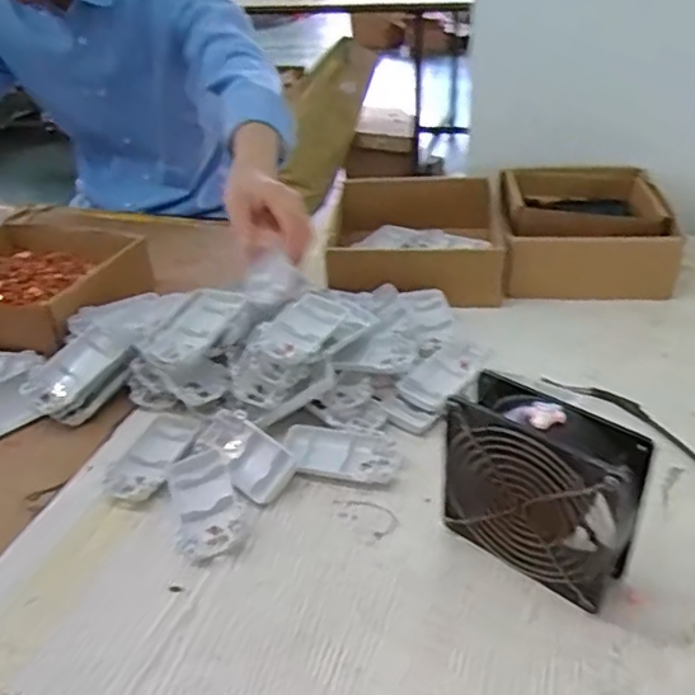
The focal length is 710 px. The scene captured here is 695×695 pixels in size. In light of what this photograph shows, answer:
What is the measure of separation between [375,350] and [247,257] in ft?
0.58

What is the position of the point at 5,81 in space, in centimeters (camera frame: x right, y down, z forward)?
(-57.0, -44.3, 119.3)

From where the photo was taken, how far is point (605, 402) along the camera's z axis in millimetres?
605

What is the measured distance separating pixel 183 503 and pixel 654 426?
382mm

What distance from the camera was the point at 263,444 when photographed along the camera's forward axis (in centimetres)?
57.4

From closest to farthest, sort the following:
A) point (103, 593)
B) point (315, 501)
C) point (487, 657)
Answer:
point (487, 657) → point (103, 593) → point (315, 501)

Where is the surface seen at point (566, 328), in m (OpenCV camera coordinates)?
(0.216, -0.019, 0.706)

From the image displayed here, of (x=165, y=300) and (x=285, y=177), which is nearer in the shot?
(x=165, y=300)

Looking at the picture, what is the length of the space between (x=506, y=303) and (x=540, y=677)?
42.1 cm

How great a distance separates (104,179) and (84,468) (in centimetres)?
92.1

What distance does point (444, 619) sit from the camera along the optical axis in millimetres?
452

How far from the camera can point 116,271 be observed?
2.465ft

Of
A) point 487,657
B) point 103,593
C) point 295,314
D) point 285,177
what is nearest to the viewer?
point 487,657

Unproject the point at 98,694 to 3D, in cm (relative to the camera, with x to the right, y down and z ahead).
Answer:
(-14.7, 20.5, 42.0)

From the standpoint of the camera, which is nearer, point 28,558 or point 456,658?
point 456,658

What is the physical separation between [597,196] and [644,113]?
1.227ft

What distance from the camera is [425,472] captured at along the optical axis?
0.56m

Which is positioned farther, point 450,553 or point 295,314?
point 295,314

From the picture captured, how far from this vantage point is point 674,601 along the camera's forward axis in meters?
0.45

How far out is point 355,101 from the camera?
98.58 inches

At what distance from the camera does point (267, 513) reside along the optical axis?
534mm

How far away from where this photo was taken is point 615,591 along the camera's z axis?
0.46 m

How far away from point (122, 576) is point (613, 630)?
322mm
